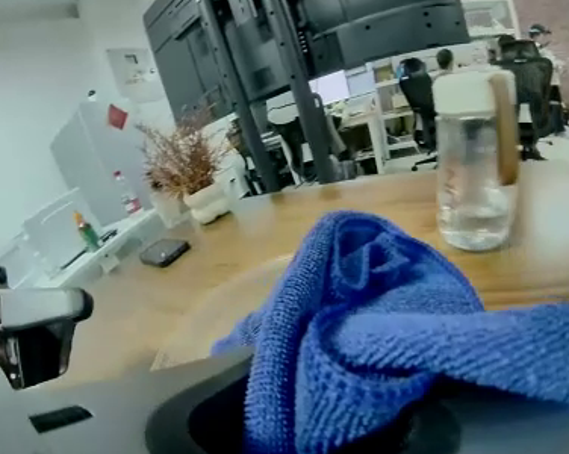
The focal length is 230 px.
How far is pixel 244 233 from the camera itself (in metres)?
0.423

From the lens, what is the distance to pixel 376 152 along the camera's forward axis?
2.030 meters

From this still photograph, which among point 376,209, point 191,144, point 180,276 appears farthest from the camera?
point 191,144

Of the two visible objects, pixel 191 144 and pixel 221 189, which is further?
pixel 221 189

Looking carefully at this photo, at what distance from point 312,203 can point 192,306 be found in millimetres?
271

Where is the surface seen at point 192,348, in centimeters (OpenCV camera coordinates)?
(-9.2, 11.8, 20.2)

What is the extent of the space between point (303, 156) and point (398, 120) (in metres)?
1.585

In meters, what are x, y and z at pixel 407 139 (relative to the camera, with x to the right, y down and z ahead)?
(1.520, -1.112, 2.523)

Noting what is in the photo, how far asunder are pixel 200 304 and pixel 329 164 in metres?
0.517

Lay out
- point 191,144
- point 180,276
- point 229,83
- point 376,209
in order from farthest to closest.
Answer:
point 229,83 → point 191,144 → point 180,276 → point 376,209

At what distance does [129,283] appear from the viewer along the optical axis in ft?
1.399

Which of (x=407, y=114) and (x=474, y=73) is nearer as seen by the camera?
(x=474, y=73)

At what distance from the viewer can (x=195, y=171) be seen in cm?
50.0

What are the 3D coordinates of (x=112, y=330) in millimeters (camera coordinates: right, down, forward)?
(-269, 155, 295)

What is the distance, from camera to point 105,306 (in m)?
0.379

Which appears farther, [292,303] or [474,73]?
[474,73]

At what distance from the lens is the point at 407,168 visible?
7.178 feet

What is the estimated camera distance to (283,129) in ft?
6.167

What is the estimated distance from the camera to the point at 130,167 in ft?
4.692

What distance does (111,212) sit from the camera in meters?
1.349

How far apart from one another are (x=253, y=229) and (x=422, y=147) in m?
2.168

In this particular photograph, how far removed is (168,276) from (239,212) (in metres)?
0.223

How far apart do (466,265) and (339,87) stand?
266.8 cm
